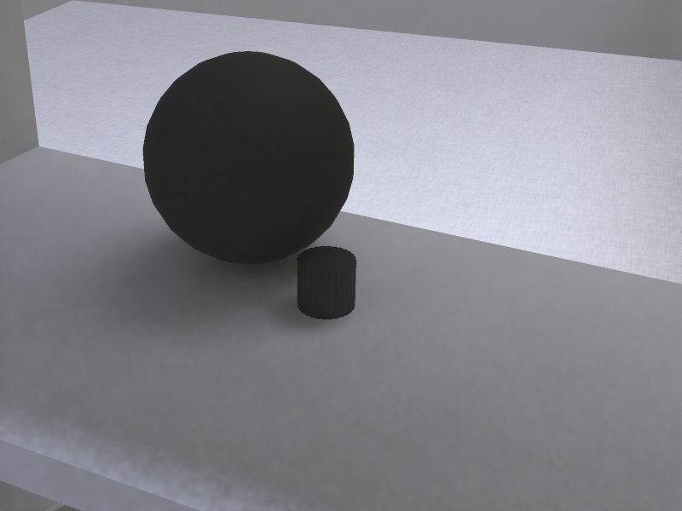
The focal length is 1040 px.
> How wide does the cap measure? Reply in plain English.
From the image, the width of the cap is estimated at 17 millimetres.
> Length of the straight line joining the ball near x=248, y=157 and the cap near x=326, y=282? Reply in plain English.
The 3D distance between the ball near x=248, y=157 and the cap near x=326, y=282 comes to 42 millimetres.
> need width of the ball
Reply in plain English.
To fit around the ball, the fingers should spread 64 millimetres.
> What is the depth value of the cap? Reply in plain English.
The camera sees the cap at a depth of 302 millimetres.
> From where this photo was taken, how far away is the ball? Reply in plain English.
The image puts the ball at a depth of 297 millimetres.
